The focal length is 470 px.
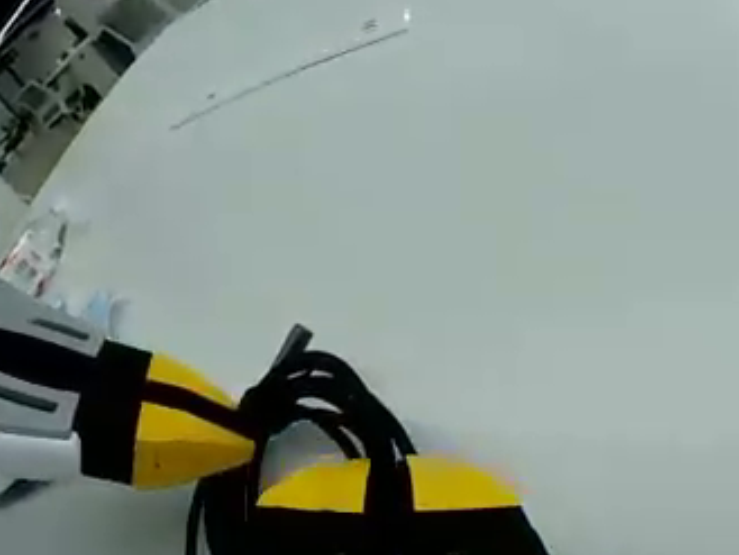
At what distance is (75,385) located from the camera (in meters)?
0.154

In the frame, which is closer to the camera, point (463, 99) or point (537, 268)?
point (537, 268)

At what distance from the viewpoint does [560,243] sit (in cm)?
18.4

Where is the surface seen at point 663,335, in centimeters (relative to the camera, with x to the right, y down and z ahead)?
(10.3, 2.2, 14.3)

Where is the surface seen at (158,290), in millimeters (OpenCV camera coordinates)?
(-147, 11, 309)

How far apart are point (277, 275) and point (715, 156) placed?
0.229m

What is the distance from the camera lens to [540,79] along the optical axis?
0.803ft

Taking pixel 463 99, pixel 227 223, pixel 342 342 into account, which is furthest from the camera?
pixel 227 223

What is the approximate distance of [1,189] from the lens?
66.15 inches

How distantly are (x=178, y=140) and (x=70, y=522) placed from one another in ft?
1.224

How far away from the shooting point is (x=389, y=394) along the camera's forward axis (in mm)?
185

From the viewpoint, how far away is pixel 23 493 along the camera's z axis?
0.266 meters

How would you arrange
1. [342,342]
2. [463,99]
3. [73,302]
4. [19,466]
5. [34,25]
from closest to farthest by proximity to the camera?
1. [19,466]
2. [342,342]
3. [463,99]
4. [73,302]
5. [34,25]

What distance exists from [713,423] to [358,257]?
0.572 feet

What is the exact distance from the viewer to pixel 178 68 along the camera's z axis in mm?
651

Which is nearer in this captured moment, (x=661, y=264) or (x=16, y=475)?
(x=16, y=475)

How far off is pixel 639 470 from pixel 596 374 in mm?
38

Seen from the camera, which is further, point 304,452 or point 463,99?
point 463,99

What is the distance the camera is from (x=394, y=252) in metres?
0.225

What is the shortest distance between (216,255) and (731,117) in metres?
0.306

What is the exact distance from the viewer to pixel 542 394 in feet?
0.510

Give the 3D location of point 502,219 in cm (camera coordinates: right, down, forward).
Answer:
(5.9, -2.6, 20.5)

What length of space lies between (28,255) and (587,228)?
501 mm
